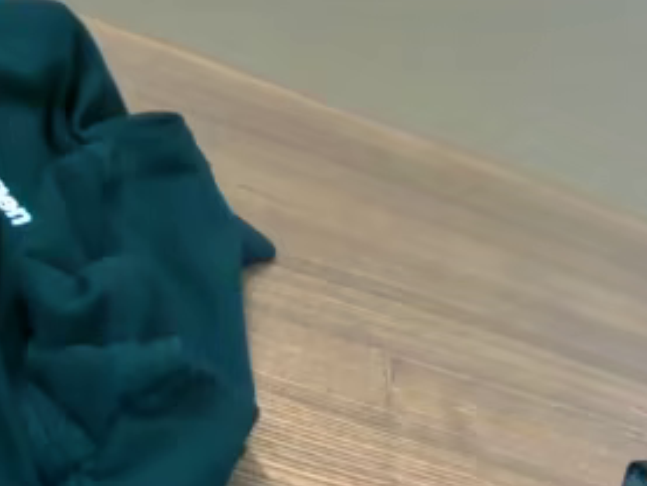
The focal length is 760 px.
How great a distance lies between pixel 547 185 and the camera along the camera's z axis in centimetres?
64.2

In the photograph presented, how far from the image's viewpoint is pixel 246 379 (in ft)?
1.037

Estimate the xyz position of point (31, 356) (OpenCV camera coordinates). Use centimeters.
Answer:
(-9.9, 3.8, 24.8)

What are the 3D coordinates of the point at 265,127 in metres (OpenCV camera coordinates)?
(-0.042, -0.082, 0.533)

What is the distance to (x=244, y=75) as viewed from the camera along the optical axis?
59.0cm

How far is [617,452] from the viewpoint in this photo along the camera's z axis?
0.395 meters

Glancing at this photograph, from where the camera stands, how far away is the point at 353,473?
31.4 cm

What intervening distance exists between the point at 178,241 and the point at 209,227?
18mm

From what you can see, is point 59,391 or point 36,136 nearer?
point 59,391

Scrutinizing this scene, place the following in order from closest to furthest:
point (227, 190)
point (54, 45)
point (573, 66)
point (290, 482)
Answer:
point (290, 482) < point (54, 45) < point (227, 190) < point (573, 66)

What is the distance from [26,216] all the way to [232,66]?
34.6 centimetres

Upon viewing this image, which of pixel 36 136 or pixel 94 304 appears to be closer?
pixel 94 304

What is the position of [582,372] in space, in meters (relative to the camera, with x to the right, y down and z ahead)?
(0.144, 0.072, 0.441)

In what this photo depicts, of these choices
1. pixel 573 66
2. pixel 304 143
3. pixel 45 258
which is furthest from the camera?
pixel 573 66

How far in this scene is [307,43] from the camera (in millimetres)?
590

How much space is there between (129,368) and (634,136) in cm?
50.2

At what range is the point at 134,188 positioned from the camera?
33.2cm

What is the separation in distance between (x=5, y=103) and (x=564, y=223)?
1.410 ft

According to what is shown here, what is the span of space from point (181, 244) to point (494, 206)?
0.306 meters

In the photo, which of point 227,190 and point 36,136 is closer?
point 36,136

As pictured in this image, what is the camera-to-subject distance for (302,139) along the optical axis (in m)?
0.540

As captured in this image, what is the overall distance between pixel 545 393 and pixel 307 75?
1.037 feet

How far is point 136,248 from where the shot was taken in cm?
31.1
